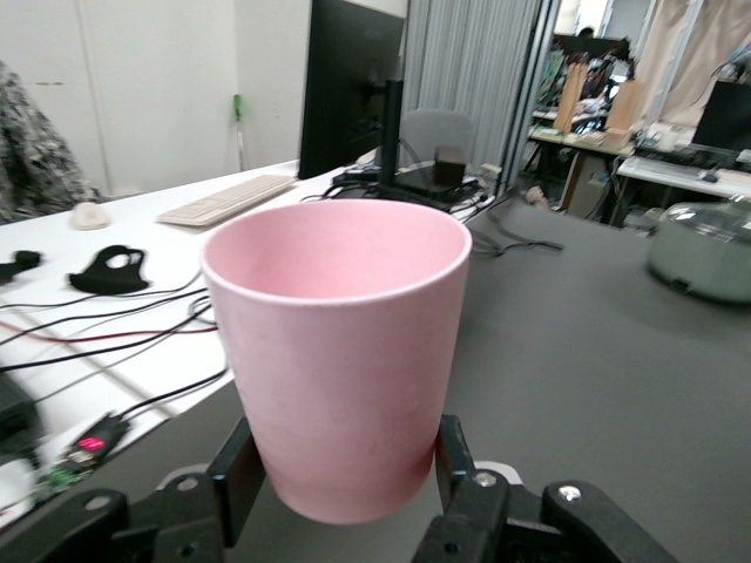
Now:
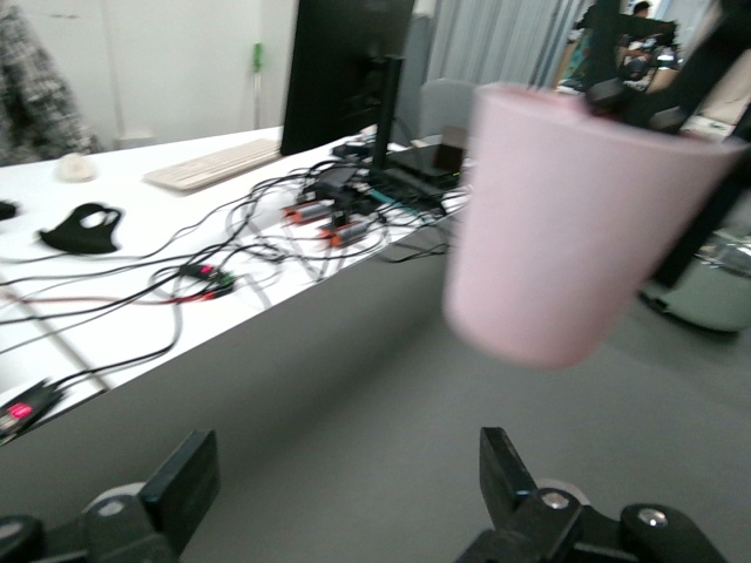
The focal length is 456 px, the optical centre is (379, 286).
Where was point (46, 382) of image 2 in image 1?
[110, 415]
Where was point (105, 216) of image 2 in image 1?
[128, 257]
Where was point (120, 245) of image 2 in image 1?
[150, 282]
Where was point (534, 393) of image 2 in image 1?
[592, 375]
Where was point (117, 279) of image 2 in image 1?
[156, 313]
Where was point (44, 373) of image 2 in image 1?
[105, 407]
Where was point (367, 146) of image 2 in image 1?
[367, 172]
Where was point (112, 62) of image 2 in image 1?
[98, 123]
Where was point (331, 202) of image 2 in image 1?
hidden
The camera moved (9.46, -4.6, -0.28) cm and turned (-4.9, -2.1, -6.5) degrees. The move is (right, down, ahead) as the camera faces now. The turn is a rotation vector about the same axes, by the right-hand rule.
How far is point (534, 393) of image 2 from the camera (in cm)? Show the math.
In image 1: (592, 375)
Lens distortion: small
Without the rotation = (592, 375) rotated by (4.9, 2.1, 6.5) degrees = (600, 361)
Parallax in x = 600 - 534 = 66 px
Pixels from centre = 600 - 379 = 221 px
Depth = (focal length * move right - pixels from centre * move ahead) / parallax = (456 * 9.46 - 221 * (-0.28)) / 66 = (4313.76 - (-61.88)) / 66 = 4375.64 / 66 = 66.3 cm
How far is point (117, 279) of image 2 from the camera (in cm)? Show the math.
In image 1: (156, 313)
Lens distortion: small
Without the rotation = (156, 313) rotated by (4.9, 2.1, 6.5) degrees = (177, 250)
Parallax in x = 177 - 117 = 60 px
Pixels from centre = 177 - 379 = -202 px
Depth = (focal length * move right - pixels from centre * move ahead) / parallax = (456 * 9.46 - (-202) * (-0.28)) / 60 = (4313.76 - 56.56) / 60 = 4257.2 / 60 = 71.0 cm
